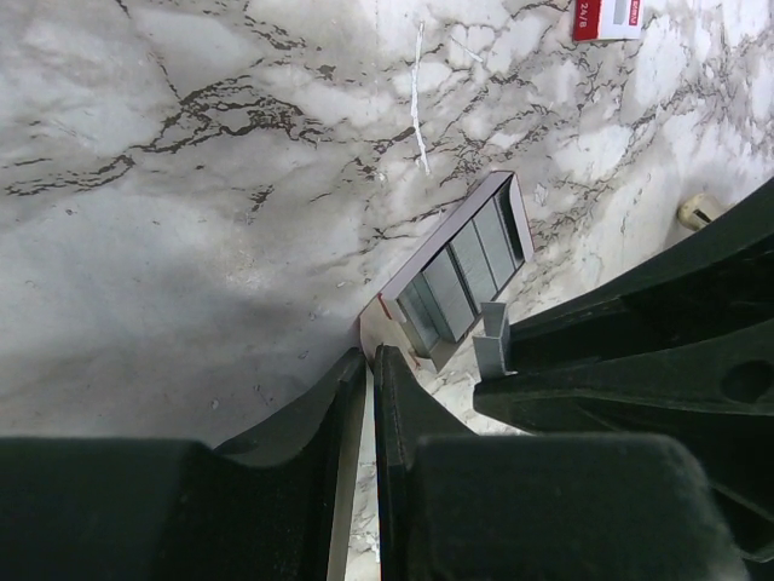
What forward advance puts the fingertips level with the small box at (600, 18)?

Roughly 11.4 centimetres

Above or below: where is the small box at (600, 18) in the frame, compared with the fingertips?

Above

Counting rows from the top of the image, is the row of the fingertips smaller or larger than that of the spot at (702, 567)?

Smaller

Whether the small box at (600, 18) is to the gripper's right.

Yes

